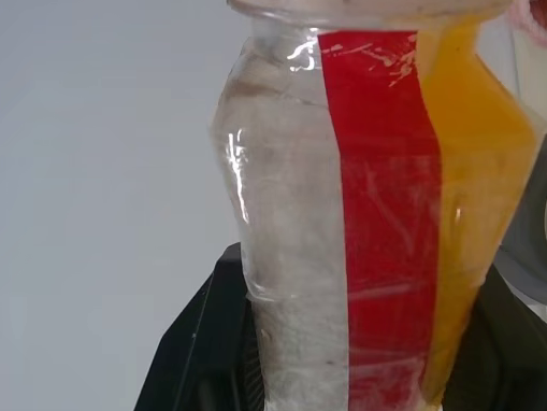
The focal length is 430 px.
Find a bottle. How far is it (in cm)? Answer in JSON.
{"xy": [364, 259], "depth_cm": 5.9}
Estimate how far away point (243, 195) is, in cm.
6.0
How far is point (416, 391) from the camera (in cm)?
7.1
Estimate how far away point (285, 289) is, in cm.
6.4
